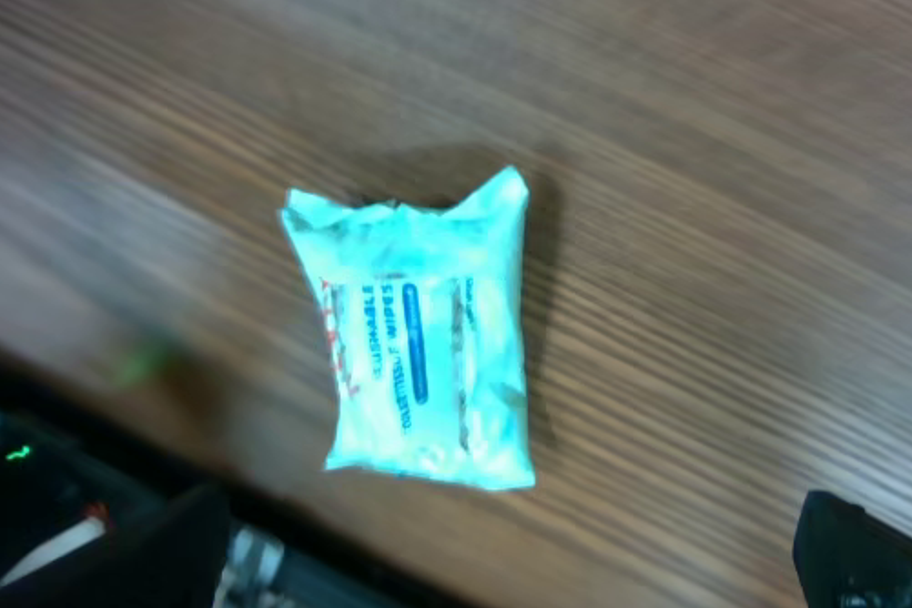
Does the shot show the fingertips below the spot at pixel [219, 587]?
No.
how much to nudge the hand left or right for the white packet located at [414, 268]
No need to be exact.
3 cm to the left.
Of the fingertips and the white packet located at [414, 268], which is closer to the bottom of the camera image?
The fingertips.
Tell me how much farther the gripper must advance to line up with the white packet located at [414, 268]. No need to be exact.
Approx. 10 cm.
